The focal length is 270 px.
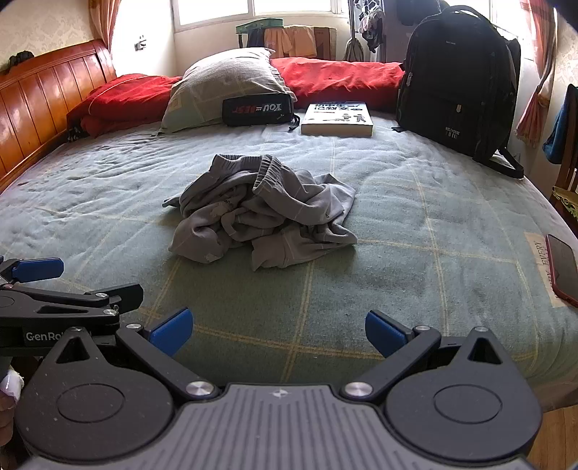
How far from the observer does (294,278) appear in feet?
0.950

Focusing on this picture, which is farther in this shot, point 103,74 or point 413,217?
point 103,74

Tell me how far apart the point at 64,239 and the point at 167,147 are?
38.9 cm

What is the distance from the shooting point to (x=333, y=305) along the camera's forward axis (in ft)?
0.874

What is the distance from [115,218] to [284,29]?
1.830 metres

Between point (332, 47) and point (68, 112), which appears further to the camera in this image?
point (332, 47)

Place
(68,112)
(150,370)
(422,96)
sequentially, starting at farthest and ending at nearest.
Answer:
1. (68,112)
2. (422,96)
3. (150,370)

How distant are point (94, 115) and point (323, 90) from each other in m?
0.960

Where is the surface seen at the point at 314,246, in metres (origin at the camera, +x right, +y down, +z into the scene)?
(0.039, -0.003, 0.312)

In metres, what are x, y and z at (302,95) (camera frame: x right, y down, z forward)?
(0.076, -0.524, 0.814)

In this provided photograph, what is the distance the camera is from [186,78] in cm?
80.7

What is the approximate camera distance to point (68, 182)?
0.558 m

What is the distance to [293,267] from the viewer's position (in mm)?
302

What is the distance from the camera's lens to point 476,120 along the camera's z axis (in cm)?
50.9

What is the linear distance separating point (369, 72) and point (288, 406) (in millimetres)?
1134

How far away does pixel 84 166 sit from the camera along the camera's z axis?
2.059 ft

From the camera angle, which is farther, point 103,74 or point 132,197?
point 103,74

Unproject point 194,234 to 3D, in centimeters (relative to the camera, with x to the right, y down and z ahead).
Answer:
(-9.3, -1.6, 28.2)

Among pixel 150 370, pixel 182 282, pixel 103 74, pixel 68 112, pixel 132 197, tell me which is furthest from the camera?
pixel 103 74

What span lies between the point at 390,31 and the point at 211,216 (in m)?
1.873

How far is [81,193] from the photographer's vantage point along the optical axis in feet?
1.623

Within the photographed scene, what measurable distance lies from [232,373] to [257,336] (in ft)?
0.145

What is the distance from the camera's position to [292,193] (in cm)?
30.1
